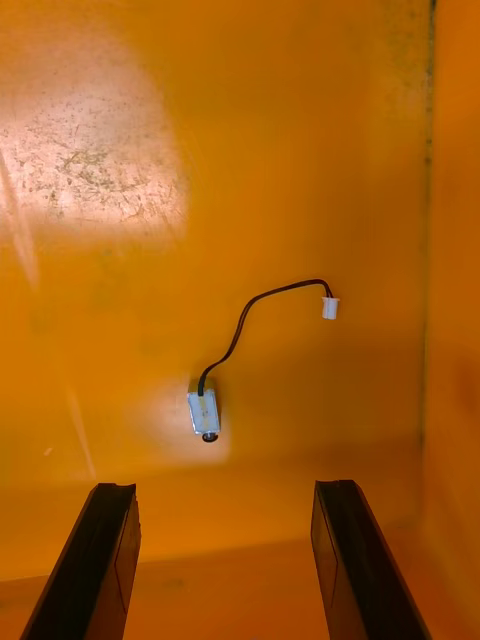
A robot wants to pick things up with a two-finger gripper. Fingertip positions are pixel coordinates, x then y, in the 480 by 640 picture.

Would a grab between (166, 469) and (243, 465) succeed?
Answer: No

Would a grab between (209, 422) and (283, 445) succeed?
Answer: No

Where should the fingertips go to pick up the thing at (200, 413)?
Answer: [[162, 400], [244, 399]]

